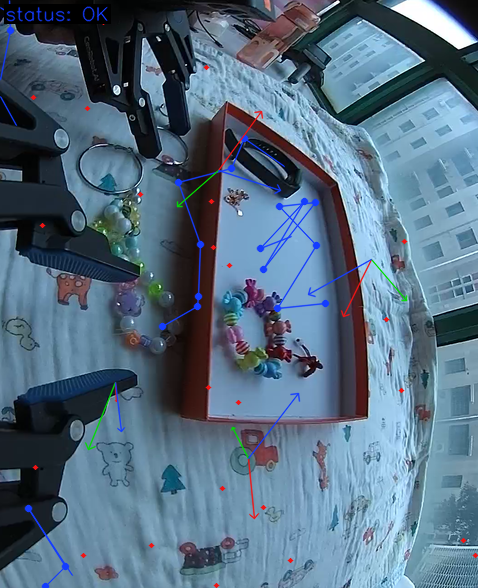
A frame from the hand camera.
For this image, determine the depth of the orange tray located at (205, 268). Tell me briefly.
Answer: I'd estimate 17.1 cm.
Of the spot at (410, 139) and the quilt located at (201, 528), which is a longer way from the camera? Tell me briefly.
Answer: The spot at (410, 139) is further away.
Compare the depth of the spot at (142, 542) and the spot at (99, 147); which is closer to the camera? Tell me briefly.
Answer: The spot at (142, 542).
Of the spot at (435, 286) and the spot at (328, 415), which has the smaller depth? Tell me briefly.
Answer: That would be the spot at (328, 415).
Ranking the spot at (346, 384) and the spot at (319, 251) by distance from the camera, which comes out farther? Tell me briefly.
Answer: The spot at (319, 251) is farther.
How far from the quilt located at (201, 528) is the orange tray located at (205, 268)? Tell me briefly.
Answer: I'd say 16.9 cm.
